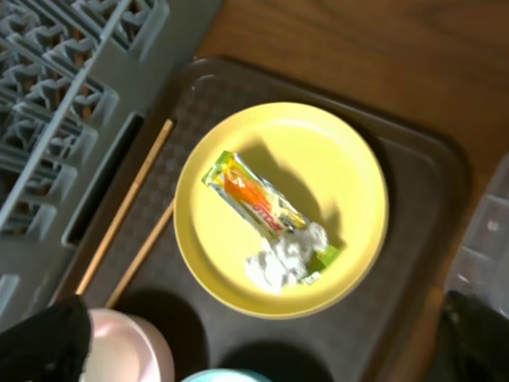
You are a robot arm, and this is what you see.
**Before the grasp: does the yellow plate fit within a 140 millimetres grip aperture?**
no

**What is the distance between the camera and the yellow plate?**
about 333 millimetres

